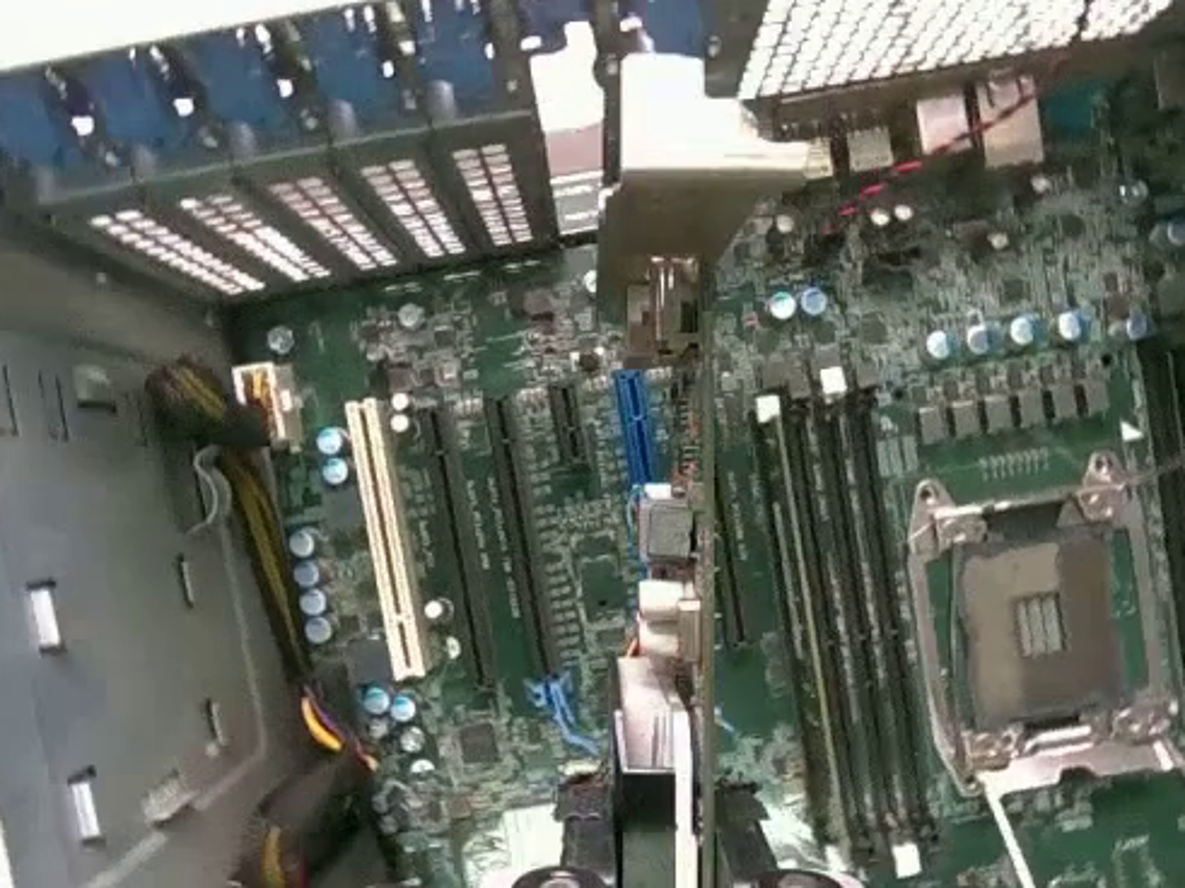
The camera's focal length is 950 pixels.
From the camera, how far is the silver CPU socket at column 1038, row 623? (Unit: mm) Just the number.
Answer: 300
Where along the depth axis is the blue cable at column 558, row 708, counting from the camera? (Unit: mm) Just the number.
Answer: 298
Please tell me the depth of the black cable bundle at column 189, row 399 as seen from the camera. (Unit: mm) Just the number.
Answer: 230
